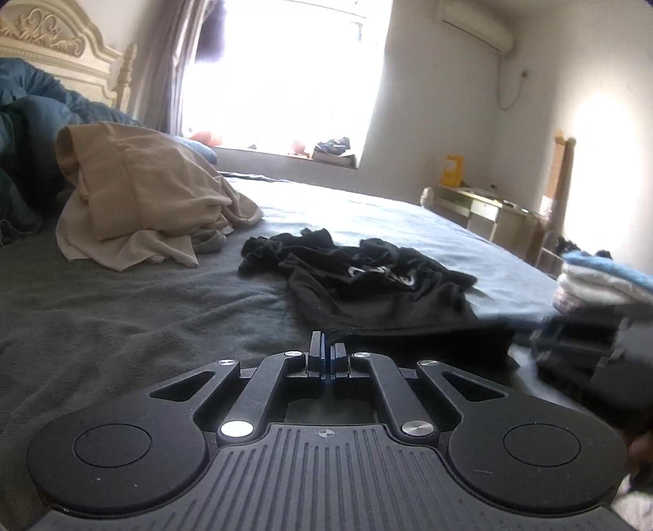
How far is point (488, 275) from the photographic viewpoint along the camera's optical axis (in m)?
0.69

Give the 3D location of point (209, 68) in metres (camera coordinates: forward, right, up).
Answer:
(2.015, -0.988, 1.685)

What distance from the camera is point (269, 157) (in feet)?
7.32

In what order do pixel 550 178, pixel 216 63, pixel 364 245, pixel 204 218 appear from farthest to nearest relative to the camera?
pixel 216 63
pixel 550 178
pixel 364 245
pixel 204 218

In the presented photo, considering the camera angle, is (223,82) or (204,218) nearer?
(204,218)

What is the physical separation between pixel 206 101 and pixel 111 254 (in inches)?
95.62

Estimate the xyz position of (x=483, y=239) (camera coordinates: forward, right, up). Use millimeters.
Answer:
(1223, 685, 135)

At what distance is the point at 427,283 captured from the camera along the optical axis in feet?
1.62

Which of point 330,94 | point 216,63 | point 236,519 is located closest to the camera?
point 236,519

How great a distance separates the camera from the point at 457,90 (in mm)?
2163

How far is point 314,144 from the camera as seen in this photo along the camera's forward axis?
2387 mm

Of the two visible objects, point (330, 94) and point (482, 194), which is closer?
point (482, 194)

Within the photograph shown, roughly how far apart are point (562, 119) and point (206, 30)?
2.87m

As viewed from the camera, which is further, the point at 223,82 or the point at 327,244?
the point at 223,82

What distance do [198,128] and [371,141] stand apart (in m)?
1.44

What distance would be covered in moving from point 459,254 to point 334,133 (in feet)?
7.41

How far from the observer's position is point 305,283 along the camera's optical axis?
41.2cm

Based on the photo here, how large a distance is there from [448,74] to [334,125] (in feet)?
3.85

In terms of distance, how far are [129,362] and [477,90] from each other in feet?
9.88

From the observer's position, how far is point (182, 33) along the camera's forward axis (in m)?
1.52

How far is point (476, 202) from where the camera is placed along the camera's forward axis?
196.2 centimetres

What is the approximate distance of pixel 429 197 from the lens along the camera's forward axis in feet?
6.10

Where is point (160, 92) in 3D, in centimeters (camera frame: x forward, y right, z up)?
(166.2, -118.3, 125.3)
